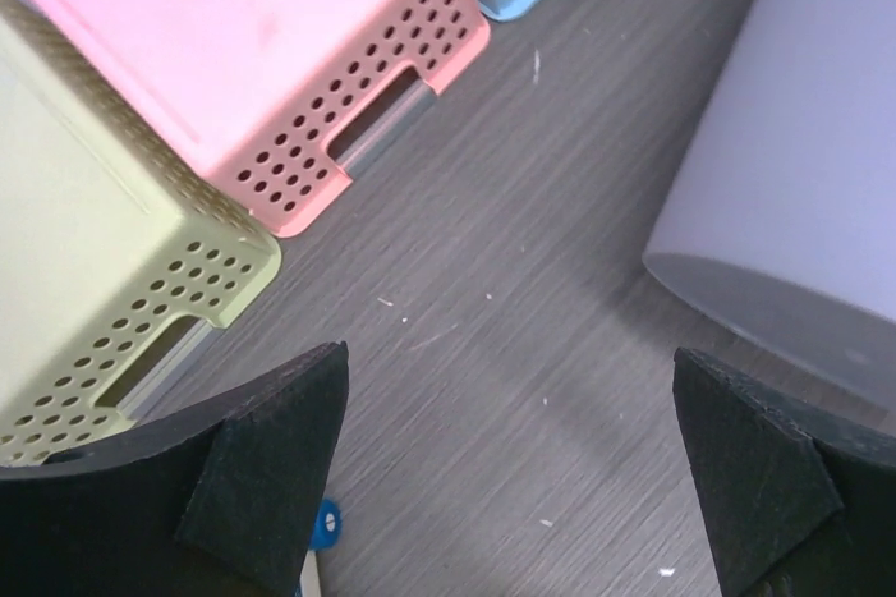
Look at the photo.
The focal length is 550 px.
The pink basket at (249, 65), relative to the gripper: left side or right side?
left
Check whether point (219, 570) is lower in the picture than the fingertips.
yes
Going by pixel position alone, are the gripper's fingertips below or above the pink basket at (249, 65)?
below
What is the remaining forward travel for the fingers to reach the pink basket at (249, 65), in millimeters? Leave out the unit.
207
